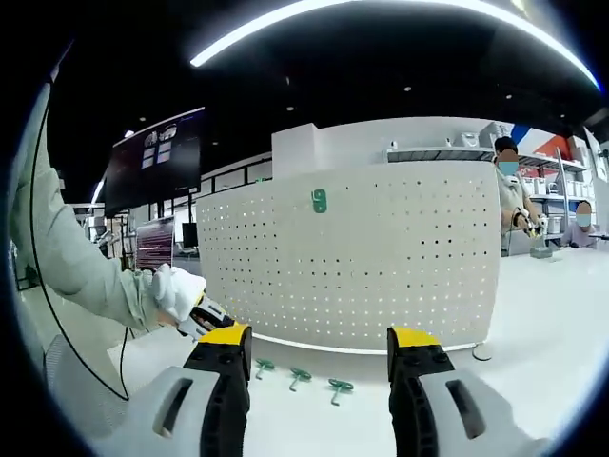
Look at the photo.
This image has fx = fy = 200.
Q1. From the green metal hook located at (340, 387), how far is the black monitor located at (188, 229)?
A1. 286.7cm

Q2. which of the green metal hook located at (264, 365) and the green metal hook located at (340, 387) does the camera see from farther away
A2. The green metal hook located at (264, 365)

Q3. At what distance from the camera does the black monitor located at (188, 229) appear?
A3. 245.2cm

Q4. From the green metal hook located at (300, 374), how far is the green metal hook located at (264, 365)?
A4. 7.7cm

